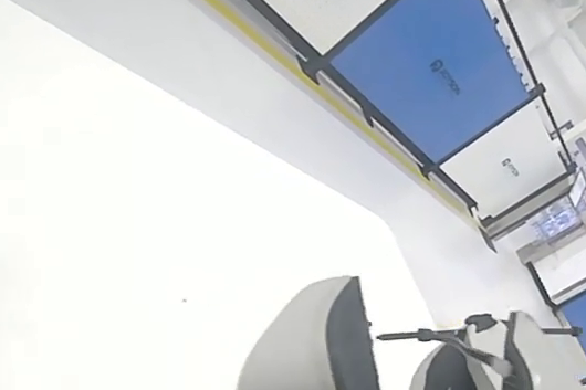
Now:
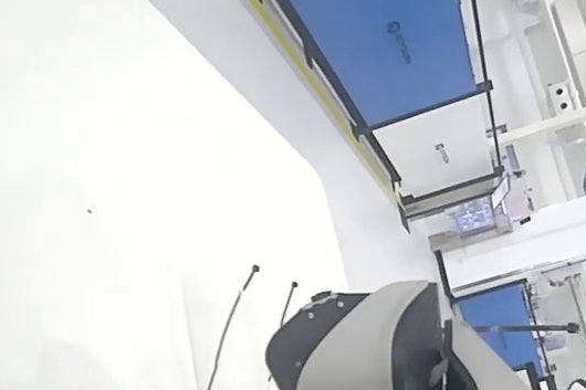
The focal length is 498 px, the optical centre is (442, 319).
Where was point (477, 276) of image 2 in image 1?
[574, 278]
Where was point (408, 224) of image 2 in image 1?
[493, 244]
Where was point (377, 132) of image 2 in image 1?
[444, 166]
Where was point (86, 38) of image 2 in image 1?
[160, 165]
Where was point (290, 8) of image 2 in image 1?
[343, 81]
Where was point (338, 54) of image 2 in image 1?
[394, 107]
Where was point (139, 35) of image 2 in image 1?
[203, 149]
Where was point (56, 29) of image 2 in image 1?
[135, 165]
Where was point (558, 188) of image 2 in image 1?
out of view
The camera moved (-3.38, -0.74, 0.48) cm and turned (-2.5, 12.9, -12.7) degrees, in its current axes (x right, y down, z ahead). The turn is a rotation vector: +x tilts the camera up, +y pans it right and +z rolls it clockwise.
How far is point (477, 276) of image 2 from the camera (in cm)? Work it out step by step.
Same point in image 1: (574, 278)
Lens distortion: small
With the camera's turn undone = (574, 278) rotated by (2.5, -12.9, 12.7) degrees = (468, 275)
Shift in x = 468 - 477 = -9 px, too small to triangulate
Depth ~ 386.7 cm
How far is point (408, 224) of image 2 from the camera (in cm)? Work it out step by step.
Same point in image 1: (493, 244)
Lens distortion: small
With the camera's turn undone = (493, 244) rotated by (2.5, -12.9, 12.7) degrees = (399, 223)
Shift in x = 399 - 408 = -9 px, too small to triangulate
Depth ~ 415.5 cm
